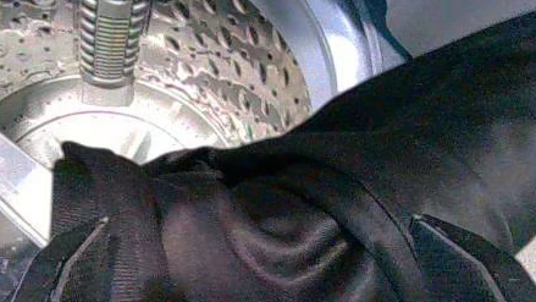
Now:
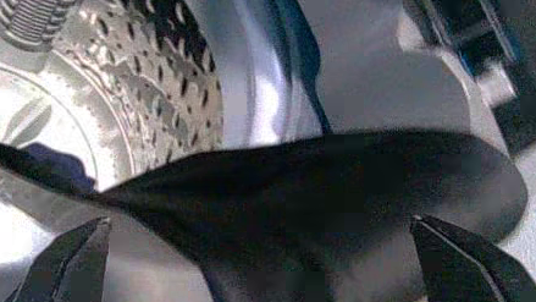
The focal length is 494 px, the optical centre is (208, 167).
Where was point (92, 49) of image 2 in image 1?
[170, 68]
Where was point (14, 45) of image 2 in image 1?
[102, 87]
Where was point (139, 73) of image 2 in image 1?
[219, 76]
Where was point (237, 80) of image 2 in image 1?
[310, 48]
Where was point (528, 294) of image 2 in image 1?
on the gripper
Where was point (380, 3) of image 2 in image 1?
out of view
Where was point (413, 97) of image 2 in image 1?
out of view
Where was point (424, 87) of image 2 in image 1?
out of view
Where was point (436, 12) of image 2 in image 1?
out of view
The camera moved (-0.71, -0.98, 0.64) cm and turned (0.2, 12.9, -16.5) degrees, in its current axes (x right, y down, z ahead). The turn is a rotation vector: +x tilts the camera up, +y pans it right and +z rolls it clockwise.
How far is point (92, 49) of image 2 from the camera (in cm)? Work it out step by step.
In image 1: (170, 68)
Lens distortion: small
Corrected for the turn = (170, 68) rotated by (-0.2, -12.9, 16.5) degrees = (87, 43)
Parallax in y = 43 - 49 = -6 px, too small to triangulate
Depth by eye: about 58.7 cm
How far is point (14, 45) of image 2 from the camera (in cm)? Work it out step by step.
In image 1: (102, 87)
Lens distortion: small
Corrected for the turn = (102, 87) rotated by (-0.2, -12.9, 16.5) degrees = (9, 38)
Parallax in y = 38 - 45 = -7 px, too small to triangulate
Depth by eye: about 58.3 cm
